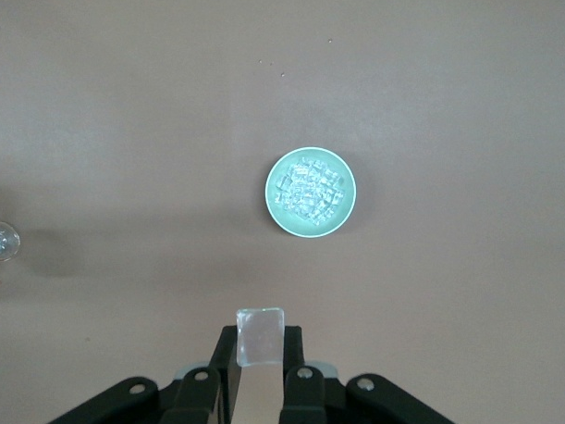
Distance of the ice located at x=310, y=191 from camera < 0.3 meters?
No

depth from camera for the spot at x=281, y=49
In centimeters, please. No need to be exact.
Close to 56 centimeters.

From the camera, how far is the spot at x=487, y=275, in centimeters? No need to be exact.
I'd estimate 60 centimeters.

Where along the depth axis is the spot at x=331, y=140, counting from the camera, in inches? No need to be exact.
Depth: 23 inches.

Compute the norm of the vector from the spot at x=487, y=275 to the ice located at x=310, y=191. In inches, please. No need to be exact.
I'd say 13 inches.

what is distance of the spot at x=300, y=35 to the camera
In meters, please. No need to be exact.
The spot at x=300, y=35 sits about 0.55 meters away.

